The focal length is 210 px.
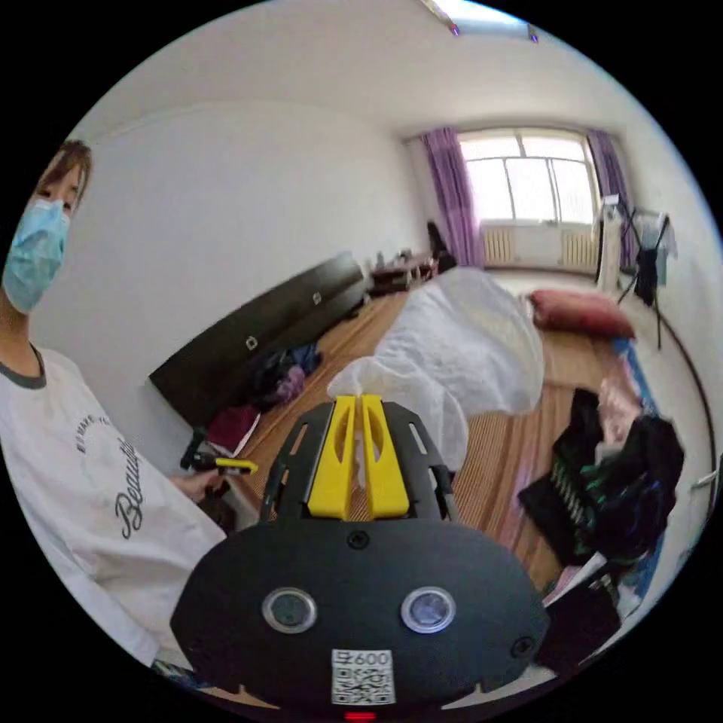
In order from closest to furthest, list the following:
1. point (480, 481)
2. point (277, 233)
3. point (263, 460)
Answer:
1. point (480, 481)
2. point (263, 460)
3. point (277, 233)

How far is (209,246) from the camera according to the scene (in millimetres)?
1683

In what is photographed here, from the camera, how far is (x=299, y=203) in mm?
2331

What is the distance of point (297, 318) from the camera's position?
8.695 ft

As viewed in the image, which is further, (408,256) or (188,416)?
(408,256)

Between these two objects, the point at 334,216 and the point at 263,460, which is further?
the point at 334,216

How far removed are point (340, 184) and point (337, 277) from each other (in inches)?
67.18

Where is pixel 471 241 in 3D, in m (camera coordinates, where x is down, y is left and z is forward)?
(-3.553, -2.998, 4.797)

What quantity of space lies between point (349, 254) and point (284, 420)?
2769 mm

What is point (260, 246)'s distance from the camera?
83.62 inches

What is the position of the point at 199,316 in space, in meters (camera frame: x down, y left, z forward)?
(-0.561, 1.679, 1.793)

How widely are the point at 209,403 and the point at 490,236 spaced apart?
7085 mm

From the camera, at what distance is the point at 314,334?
9.453ft

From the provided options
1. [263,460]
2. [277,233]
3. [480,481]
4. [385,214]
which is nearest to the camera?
[480,481]

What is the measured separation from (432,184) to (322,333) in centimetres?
535.9

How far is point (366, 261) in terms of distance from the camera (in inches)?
141.66

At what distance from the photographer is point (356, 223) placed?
322.1 centimetres

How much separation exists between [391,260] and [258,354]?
321.3 centimetres

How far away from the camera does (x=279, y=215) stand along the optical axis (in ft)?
7.159

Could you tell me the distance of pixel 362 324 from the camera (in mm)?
2617

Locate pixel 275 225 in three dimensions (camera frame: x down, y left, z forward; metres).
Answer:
(-1.813, 1.081, 2.183)

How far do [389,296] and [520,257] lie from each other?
454.4 cm

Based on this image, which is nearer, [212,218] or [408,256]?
[212,218]
